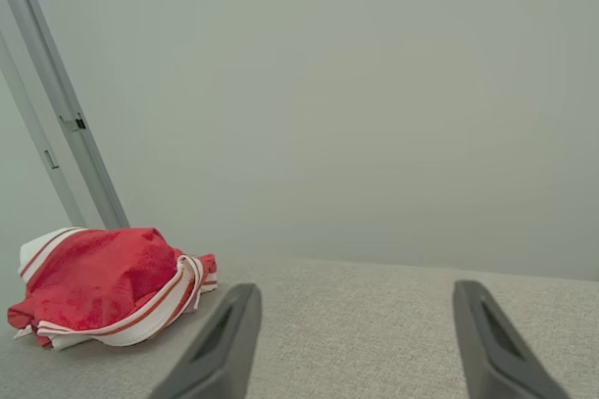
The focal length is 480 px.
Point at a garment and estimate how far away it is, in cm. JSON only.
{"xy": [111, 280], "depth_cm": 38.6}
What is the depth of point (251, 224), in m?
0.914
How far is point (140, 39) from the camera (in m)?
0.821
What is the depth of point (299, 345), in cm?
36.2
